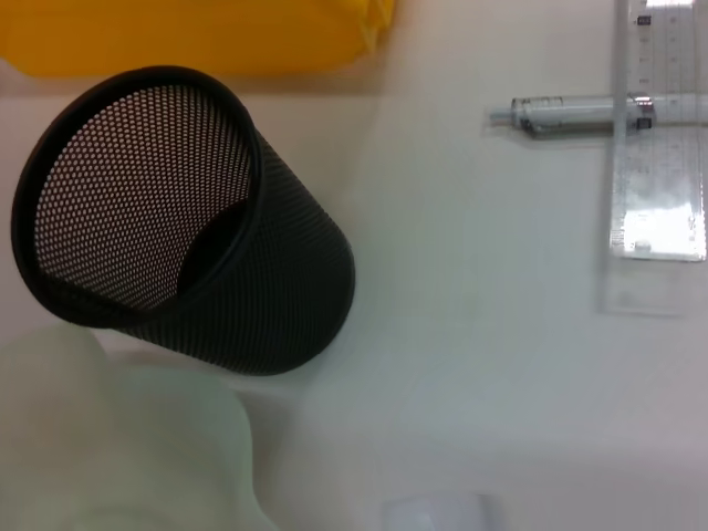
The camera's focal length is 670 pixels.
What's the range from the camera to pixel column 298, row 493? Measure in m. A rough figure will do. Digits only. 0.26
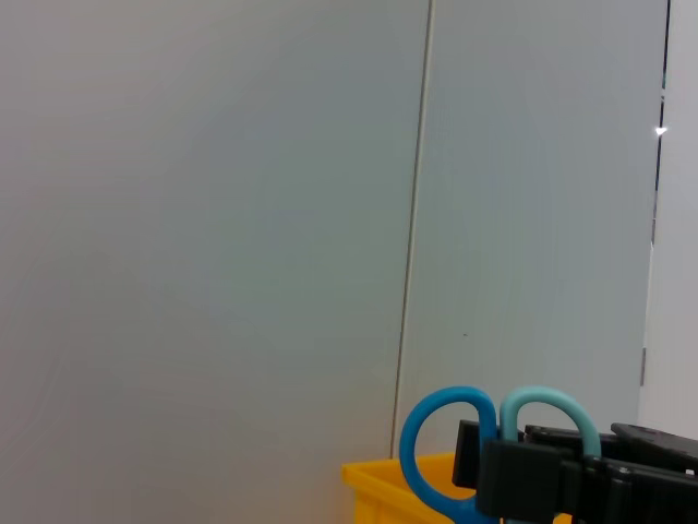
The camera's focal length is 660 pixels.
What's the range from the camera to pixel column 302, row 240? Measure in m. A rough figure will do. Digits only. 0.44
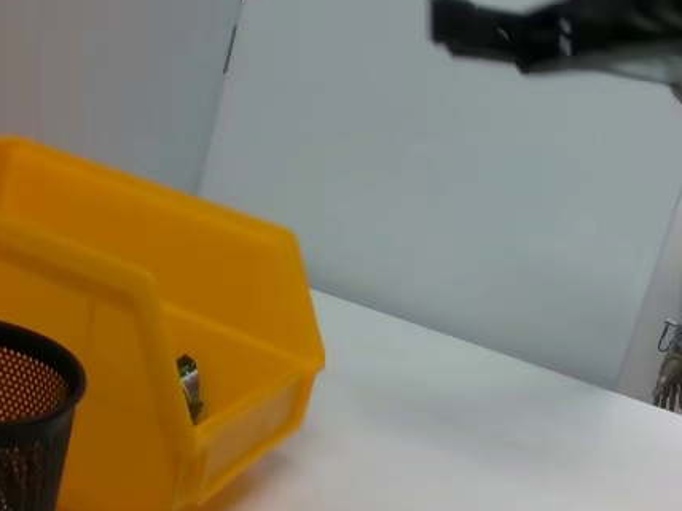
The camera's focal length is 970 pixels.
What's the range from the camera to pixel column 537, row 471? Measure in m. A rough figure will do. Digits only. 0.60
